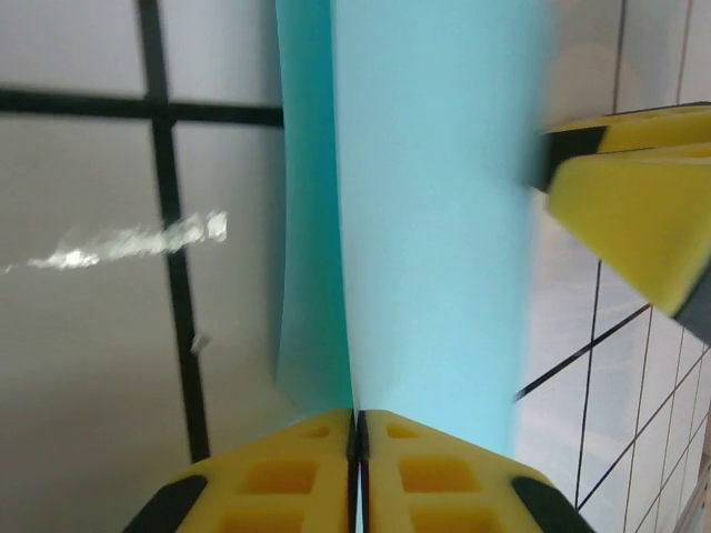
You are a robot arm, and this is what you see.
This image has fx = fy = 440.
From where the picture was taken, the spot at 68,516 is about 7.1 cm away.
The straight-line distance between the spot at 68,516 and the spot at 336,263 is 6.7 cm.
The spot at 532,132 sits 15.1 cm from the camera.
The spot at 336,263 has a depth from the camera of 10.1 cm.
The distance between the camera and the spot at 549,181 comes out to 15.0 cm.
